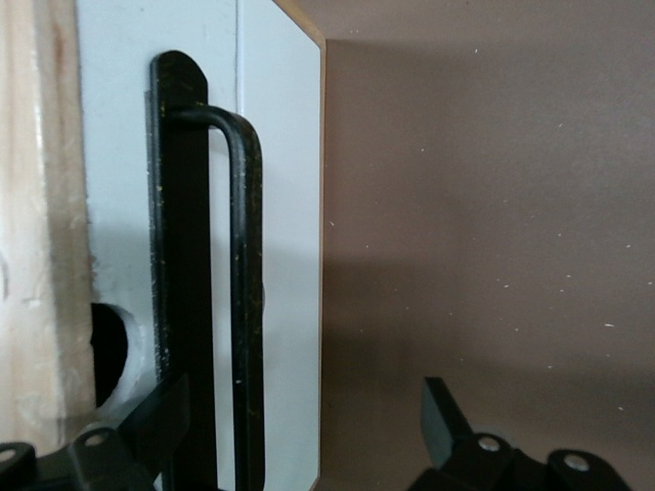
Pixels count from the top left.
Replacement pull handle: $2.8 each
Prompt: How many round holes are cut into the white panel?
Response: There is one round hole in the white panel.

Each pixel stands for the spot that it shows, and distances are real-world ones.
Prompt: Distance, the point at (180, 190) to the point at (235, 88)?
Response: Roughly 2.6 in.

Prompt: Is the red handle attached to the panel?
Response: The handle is black, not red.

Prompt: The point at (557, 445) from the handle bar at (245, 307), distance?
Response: Roughly 9.5 in.

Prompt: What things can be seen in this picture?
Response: A handle, a panel, a piece of wood, a brown surface and gripper fingers.

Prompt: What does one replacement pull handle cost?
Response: $2.8

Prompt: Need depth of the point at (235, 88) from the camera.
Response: Roughly 7.3 in.

